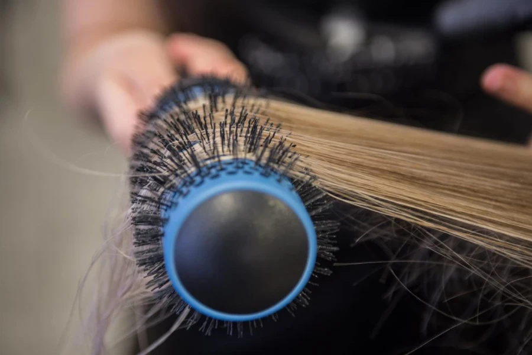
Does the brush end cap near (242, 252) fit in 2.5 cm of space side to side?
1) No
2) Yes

1)

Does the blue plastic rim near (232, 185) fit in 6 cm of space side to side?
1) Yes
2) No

1)

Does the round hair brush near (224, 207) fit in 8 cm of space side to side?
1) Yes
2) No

1)

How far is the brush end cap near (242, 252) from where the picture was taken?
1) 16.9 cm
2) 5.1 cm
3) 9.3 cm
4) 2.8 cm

1)

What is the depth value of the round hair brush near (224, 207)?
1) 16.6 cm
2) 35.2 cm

1)

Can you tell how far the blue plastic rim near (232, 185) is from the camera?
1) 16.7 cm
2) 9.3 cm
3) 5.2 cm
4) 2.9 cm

1)

